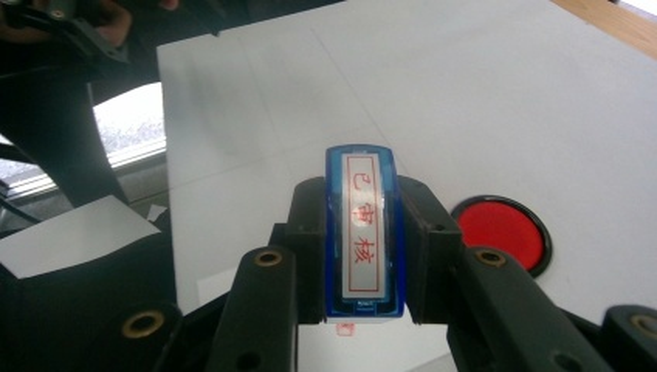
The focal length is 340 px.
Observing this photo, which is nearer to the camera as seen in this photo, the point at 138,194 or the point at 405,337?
the point at 405,337

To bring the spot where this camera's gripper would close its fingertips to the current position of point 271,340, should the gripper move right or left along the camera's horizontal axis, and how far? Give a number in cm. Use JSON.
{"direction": "left", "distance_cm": 1.7}

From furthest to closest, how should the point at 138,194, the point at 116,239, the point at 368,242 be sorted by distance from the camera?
the point at 138,194 → the point at 116,239 → the point at 368,242

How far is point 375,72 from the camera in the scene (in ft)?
1.223

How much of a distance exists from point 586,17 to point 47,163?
26.50 inches

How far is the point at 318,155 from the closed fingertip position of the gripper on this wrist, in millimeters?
199

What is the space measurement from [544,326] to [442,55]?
382 mm

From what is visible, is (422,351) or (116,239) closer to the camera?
(422,351)

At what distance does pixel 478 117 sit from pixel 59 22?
0.338 meters

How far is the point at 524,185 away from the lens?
26.8 cm

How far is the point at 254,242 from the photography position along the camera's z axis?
259 millimetres

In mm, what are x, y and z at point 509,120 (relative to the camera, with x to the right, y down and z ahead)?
(170, -62, 312)

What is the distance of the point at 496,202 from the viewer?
0.246 meters

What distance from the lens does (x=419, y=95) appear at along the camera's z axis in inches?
13.52

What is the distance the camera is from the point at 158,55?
43.6cm

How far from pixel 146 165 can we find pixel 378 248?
53.98 inches

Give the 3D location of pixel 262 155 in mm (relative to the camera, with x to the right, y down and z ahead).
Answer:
(-60, -29, 313)

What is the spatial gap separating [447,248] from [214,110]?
0.334 m

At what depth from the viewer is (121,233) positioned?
31.4 centimetres

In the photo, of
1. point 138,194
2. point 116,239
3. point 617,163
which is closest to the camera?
point 617,163

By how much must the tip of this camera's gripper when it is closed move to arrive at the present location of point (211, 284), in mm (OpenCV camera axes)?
(-92, 62, 130)

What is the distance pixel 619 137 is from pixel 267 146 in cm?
31.1

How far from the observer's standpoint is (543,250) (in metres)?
0.221

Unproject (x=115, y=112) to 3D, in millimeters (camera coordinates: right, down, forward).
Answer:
(-935, -328, 1475)

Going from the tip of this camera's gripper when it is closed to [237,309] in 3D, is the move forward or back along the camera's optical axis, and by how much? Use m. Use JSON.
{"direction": "back", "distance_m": 0.056}

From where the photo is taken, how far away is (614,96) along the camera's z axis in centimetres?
31.8
